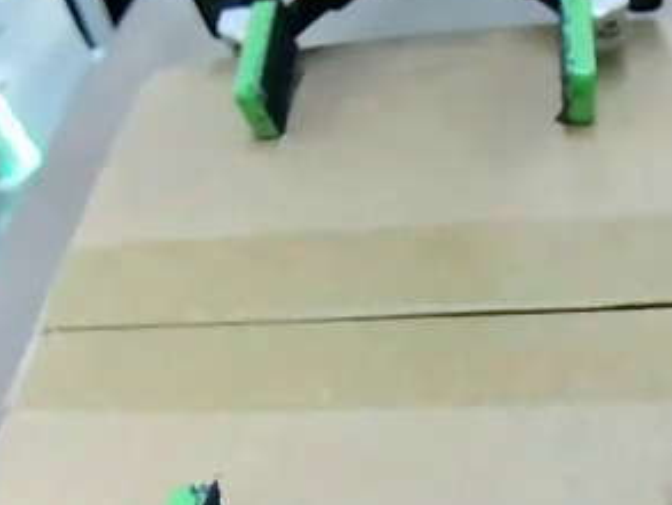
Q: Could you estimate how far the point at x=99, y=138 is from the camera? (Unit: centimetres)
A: 46.8 cm.
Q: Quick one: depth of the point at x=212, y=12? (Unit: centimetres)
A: 26.1 cm.
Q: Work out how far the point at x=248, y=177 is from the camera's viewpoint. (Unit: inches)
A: 9.4 in.
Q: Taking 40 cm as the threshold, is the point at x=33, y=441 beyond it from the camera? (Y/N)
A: N.
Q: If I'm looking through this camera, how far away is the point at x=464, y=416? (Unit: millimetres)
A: 169 mm.
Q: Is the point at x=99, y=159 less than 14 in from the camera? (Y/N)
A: N.
